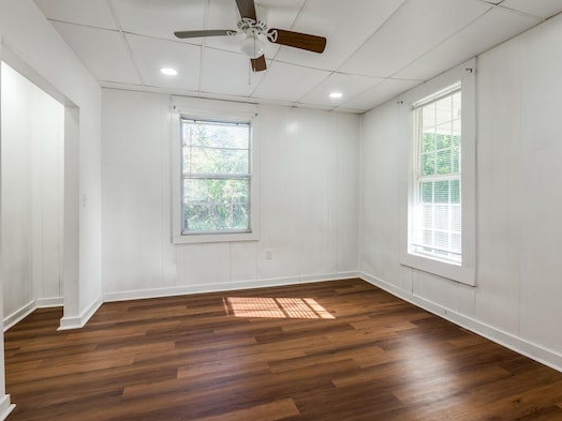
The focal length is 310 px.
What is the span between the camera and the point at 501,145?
252 centimetres

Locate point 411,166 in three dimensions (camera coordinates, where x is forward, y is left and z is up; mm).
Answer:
(3636, -1594, 536)

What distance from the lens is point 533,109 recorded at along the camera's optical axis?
226 centimetres

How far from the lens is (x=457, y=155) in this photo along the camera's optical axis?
3056 mm

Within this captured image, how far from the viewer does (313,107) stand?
4.50 metres

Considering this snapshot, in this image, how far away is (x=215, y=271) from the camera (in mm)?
4233

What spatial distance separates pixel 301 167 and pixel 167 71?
6.88 feet

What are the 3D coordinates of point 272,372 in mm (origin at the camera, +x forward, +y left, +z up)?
(2238, 51, -1169)

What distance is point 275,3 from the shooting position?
2.12 metres

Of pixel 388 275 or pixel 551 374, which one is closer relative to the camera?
pixel 551 374

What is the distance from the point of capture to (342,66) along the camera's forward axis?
3.08 m

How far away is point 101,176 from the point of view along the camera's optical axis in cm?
385

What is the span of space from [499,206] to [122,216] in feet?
13.4

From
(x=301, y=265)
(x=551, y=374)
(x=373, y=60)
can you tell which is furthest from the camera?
(x=301, y=265)

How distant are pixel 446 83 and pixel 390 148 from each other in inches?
43.6

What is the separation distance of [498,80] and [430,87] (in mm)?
828

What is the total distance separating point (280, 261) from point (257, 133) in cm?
186

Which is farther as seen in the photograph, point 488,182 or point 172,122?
point 172,122

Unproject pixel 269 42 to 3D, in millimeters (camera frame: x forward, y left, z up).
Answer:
(2569, 86, 1398)

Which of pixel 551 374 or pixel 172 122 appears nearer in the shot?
pixel 551 374

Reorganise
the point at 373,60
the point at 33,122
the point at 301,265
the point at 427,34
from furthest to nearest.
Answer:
the point at 301,265, the point at 33,122, the point at 373,60, the point at 427,34

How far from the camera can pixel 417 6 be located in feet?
6.84

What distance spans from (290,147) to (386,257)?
82.0 inches
